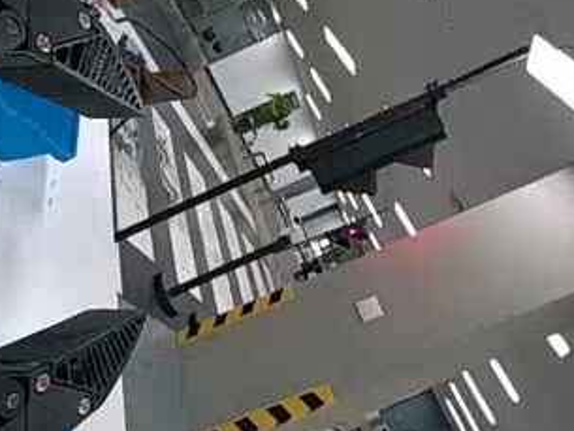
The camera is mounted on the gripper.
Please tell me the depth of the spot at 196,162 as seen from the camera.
approx. 5.52m
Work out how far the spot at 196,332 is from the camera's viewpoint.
approx. 2.56m
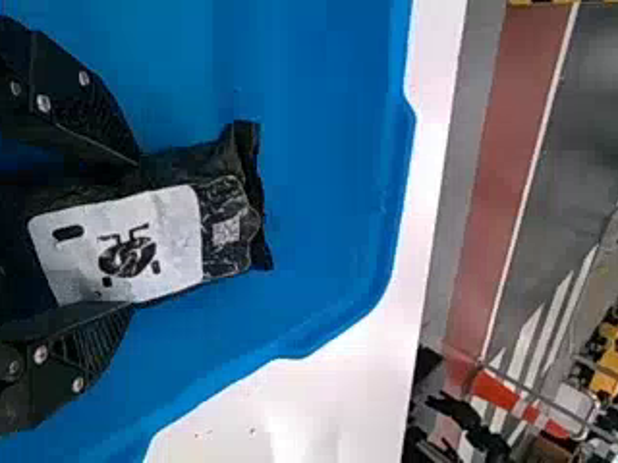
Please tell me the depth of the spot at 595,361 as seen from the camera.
approx. 8.00m
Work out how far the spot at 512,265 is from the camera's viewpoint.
approx. 3.56m
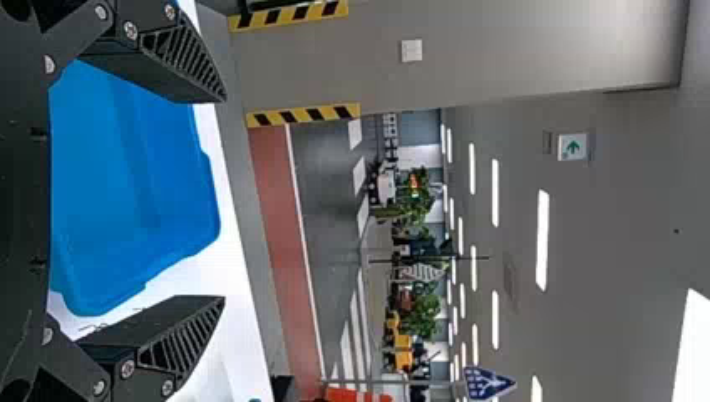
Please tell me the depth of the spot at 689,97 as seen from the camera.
approx. 2.03m
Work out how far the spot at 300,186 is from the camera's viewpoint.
approx. 3.81m
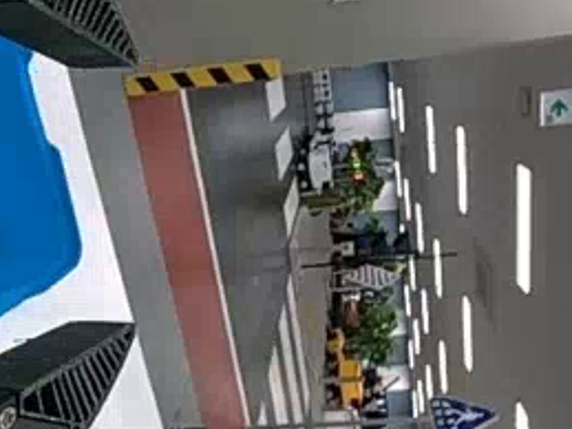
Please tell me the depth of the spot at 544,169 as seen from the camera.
approx. 3.87m
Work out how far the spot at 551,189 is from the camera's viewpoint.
approx. 3.78m
